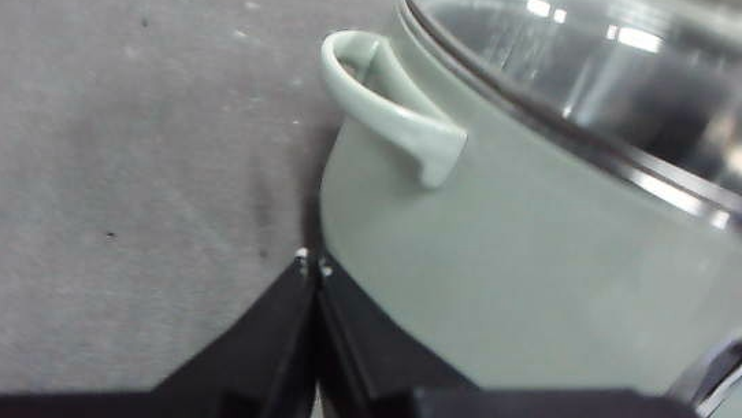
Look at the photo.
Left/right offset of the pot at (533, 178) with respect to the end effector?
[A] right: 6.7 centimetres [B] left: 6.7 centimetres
[A]
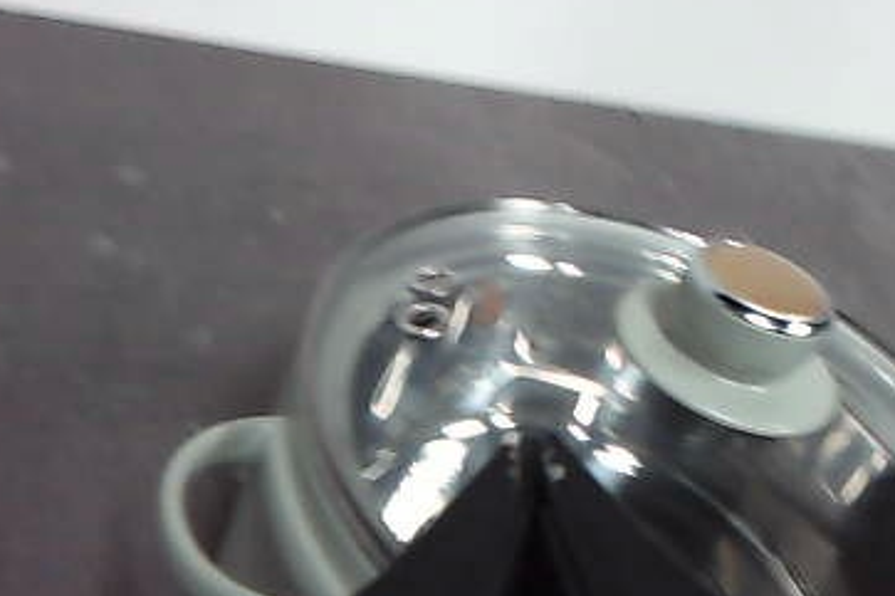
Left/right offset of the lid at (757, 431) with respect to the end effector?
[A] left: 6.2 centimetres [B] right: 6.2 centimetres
[B]
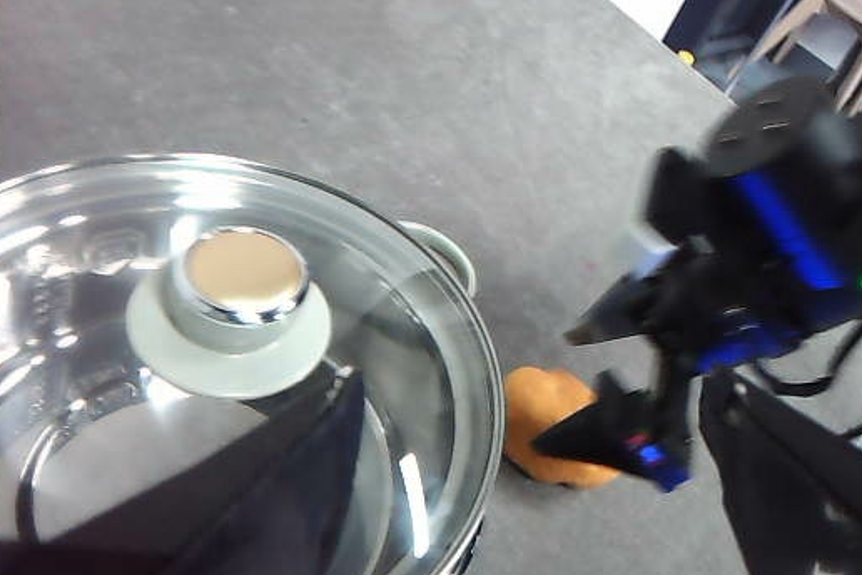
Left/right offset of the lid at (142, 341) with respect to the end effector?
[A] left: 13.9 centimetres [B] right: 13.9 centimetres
[A]
